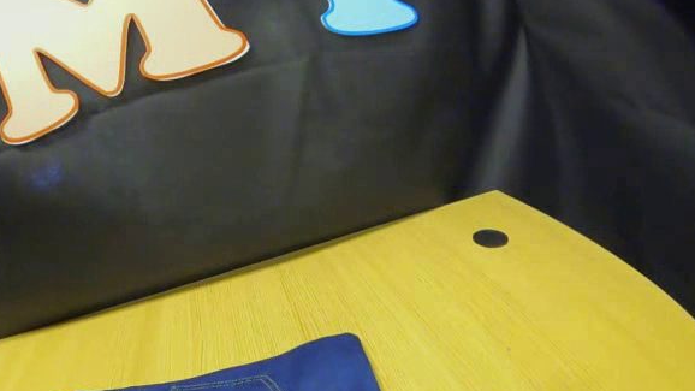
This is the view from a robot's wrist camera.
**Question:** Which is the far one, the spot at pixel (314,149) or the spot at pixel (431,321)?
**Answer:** The spot at pixel (314,149).

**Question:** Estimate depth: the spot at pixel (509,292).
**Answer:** 439 millimetres.

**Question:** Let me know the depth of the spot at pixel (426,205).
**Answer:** 690 millimetres.

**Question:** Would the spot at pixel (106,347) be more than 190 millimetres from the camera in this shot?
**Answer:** Yep.

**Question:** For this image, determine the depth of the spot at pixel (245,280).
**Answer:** 546 millimetres.

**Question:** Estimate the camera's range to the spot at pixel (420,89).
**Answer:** 627 millimetres.

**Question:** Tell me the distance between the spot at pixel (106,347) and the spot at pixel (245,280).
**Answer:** 237 millimetres.

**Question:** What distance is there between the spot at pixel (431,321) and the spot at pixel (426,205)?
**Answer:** 315 millimetres.

